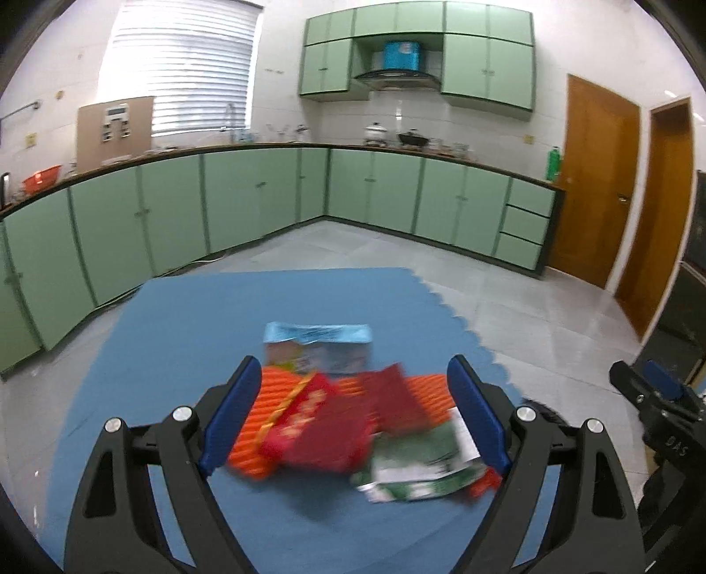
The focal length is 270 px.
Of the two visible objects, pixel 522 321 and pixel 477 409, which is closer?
pixel 477 409

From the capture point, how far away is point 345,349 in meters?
0.293

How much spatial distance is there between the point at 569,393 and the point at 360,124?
9.911 ft

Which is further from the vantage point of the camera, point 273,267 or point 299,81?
point 299,81

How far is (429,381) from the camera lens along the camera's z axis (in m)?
0.271

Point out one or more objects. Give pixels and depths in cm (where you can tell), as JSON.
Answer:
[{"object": "light blue carton", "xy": [318, 349], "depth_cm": 29.3}, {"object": "orange ribbed wrapper", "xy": [260, 424]}, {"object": "blue foam mat", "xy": [185, 336], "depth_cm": 32.3}, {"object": "red packet", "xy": [322, 424], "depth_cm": 18.2}]

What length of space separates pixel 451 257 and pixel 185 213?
1962mm

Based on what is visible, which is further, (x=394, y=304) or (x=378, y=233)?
(x=378, y=233)

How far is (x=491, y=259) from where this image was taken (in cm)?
203.6

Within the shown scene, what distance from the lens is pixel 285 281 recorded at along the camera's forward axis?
481 millimetres

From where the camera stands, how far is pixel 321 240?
2.181m

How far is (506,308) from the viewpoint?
4.754 feet

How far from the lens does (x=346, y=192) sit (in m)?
2.485

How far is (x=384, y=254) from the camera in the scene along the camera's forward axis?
78.91 inches

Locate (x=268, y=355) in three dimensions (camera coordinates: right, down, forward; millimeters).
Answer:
(-96, 73, 285)

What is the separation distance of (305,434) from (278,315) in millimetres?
245

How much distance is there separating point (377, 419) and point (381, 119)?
9.772 ft

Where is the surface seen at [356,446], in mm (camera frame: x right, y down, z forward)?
(1, 113, 173)
